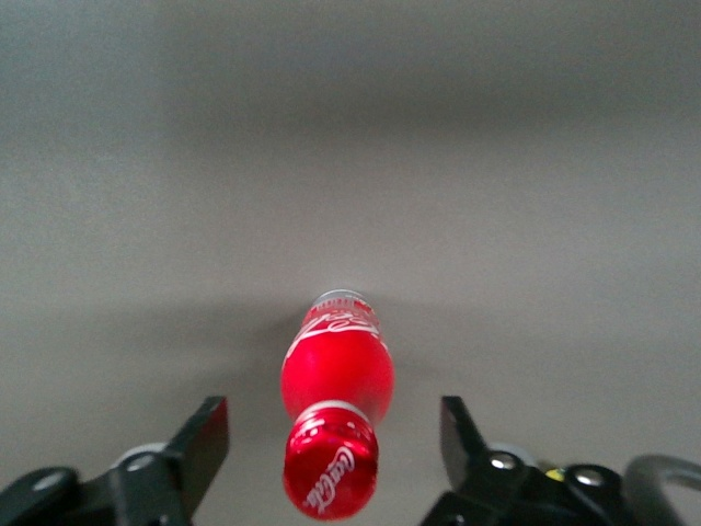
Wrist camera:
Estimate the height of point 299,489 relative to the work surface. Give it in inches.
~6.6 in

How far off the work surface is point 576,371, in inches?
~0.0 in

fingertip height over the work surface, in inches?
~5.2 in

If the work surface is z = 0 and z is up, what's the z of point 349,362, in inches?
~4.9 in

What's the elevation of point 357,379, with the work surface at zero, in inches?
~5.1 in

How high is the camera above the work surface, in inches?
~11.1 in

